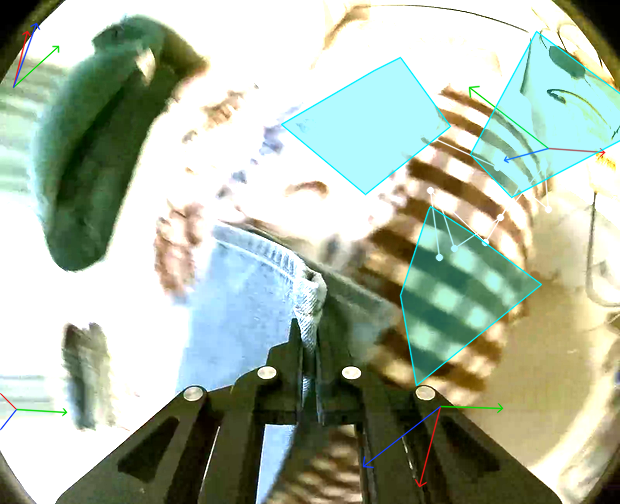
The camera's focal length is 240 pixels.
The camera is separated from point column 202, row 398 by 57 mm.
